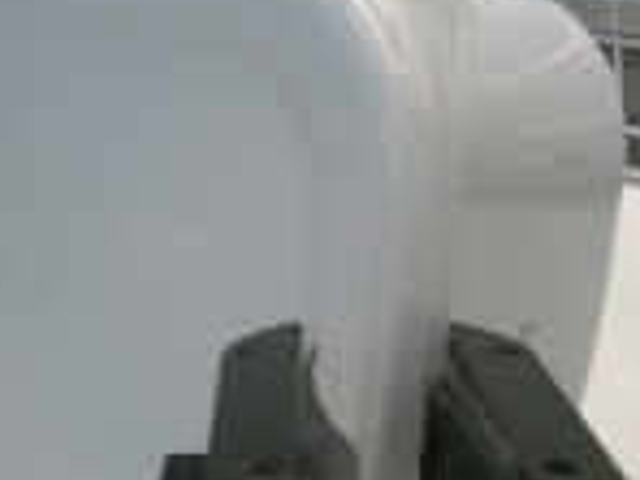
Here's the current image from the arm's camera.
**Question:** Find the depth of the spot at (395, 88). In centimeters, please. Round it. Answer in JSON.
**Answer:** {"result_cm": 10}

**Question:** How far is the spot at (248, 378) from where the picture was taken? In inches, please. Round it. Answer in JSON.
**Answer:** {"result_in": 4}

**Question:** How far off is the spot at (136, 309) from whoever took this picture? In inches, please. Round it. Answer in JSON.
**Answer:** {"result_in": 6}

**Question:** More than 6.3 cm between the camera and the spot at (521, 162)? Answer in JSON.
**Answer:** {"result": true}

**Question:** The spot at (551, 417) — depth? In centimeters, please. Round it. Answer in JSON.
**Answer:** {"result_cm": 9}

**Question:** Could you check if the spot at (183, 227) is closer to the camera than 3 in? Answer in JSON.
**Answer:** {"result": false}

